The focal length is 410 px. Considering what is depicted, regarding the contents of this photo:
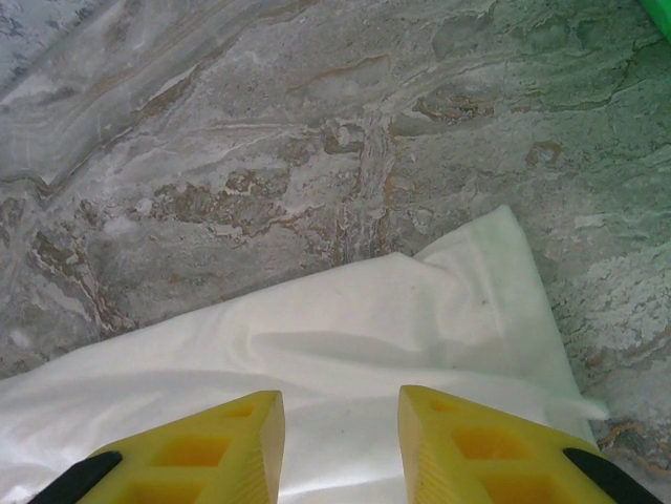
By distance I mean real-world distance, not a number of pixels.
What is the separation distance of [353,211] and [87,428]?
233 mm

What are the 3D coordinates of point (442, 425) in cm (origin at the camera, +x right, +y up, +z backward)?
(1.9, -3.0, -7.2)

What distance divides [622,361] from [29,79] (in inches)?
20.83

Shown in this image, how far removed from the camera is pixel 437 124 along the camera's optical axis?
0.687 ft

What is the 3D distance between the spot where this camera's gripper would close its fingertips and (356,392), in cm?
12.6

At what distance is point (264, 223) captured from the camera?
0.253m

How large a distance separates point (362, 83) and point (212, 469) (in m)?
0.217

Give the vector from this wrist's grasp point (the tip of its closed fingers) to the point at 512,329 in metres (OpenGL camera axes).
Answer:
(0.077, 0.001, -0.089)

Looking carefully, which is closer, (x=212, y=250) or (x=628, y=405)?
(x=628, y=405)

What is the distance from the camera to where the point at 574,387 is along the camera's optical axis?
169 mm

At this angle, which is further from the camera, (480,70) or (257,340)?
(257,340)

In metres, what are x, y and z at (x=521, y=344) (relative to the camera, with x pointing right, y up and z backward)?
(0.081, -0.041, -0.179)

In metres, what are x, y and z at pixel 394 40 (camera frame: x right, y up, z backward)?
(0.032, 0.117, -0.225)

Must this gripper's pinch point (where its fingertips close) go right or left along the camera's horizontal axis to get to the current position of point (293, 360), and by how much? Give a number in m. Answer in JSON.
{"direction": "left", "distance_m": 0.025}

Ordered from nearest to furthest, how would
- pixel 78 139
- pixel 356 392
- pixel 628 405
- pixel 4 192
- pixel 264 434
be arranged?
pixel 264 434
pixel 628 405
pixel 356 392
pixel 78 139
pixel 4 192

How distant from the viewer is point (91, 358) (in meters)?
0.299

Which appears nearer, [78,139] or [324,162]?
[324,162]

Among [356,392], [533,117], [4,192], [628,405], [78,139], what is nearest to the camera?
[628,405]

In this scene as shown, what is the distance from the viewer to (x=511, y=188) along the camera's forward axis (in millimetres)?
190

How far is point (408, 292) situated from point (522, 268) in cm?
5.5

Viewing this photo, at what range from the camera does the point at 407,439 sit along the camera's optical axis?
86mm

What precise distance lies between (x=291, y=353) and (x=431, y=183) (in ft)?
0.387

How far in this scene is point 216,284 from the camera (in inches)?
10.45

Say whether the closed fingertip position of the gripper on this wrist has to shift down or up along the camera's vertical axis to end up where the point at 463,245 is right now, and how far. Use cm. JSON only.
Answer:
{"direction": "up", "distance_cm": 3.9}

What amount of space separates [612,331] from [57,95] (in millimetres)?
464

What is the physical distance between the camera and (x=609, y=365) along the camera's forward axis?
166mm

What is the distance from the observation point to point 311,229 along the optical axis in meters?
0.237
